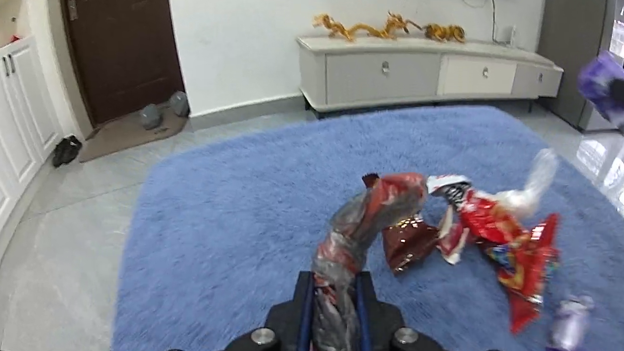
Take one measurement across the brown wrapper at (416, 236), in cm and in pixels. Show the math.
Actual size ≈ 4.5 cm
Opposite edges: (384, 255), (435, 226)
Size in pixels = √((435 - 384)² + (255 - 226)²) = 59 px
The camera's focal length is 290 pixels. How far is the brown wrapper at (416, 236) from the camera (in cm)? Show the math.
Distance = focal length · actual size / size in pixels = 290 · 4.5 / 59 = 22.1 cm
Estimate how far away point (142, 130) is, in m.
1.48
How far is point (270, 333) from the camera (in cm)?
7.9
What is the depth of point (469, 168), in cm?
32.0
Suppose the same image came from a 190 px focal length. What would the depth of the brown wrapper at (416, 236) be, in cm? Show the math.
Distance = focal length · actual size / size in pixels = 190 · 4.5 / 59 = 14.5 cm
